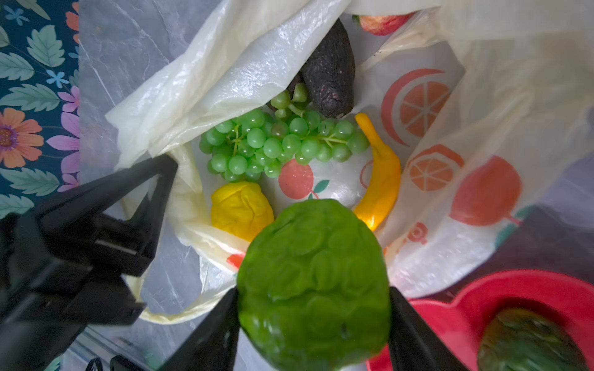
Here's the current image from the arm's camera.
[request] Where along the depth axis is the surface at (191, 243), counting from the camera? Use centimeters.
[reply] Depth: 18.3 centimeters.
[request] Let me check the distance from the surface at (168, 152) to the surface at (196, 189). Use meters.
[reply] About 0.039 meters.
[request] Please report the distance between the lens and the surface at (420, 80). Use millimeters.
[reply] The depth is 190 millimeters.
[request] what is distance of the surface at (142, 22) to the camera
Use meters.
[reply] 0.338 meters.
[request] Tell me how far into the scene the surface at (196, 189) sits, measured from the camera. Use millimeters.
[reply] Close to 198 millimeters.
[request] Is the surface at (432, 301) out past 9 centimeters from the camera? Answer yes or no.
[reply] Yes.
